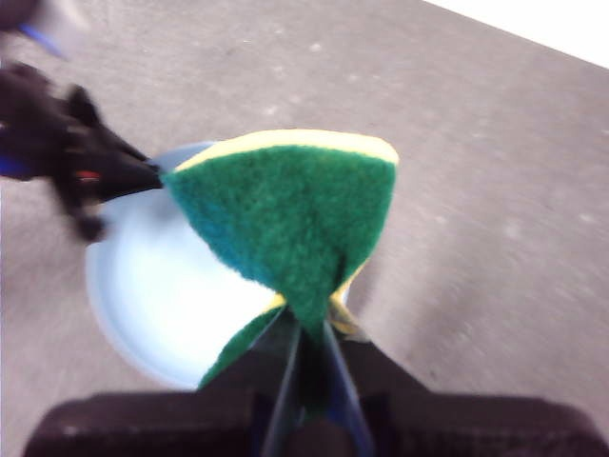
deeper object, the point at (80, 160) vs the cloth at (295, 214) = The point at (80, 160).
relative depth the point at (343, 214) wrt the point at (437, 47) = -50.8 cm.
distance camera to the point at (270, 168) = 11.7 cm.
